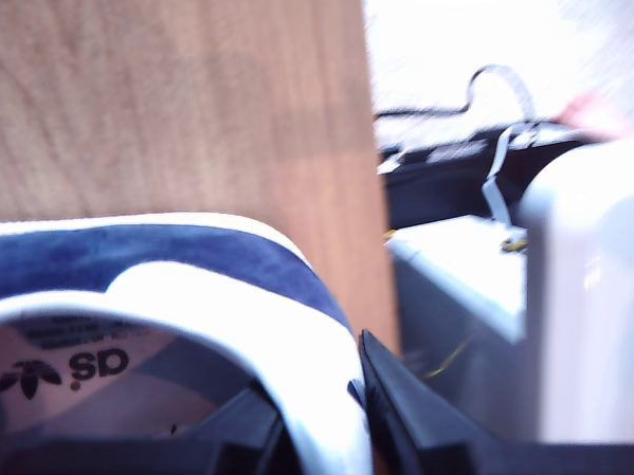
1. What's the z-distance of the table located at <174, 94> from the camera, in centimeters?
The table located at <174, 94> sits about 16 centimeters away.
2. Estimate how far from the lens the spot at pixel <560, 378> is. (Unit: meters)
Estimated at 0.23 meters.
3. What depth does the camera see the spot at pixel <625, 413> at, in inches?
Roughly 10 inches.
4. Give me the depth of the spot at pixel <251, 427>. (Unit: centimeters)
Somewhere near 8 centimeters.
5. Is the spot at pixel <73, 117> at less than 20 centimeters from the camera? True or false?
true
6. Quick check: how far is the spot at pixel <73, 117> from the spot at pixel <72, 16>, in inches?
Close to 1 inch.
